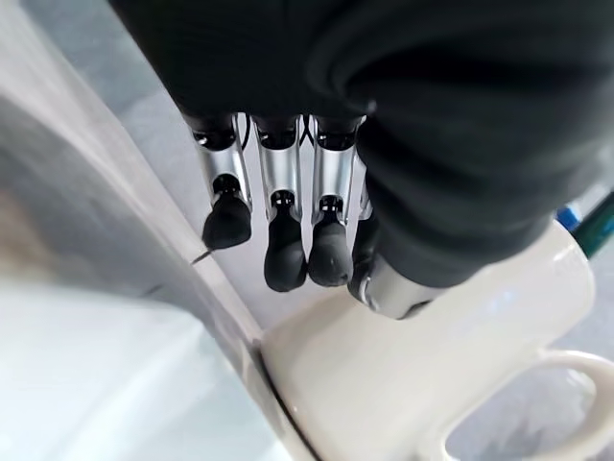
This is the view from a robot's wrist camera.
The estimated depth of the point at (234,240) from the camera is 5.0 inches.
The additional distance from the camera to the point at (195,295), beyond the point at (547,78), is 2.8 inches.
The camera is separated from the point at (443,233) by 2.8 inches.
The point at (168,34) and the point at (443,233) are 3.0 inches apart.
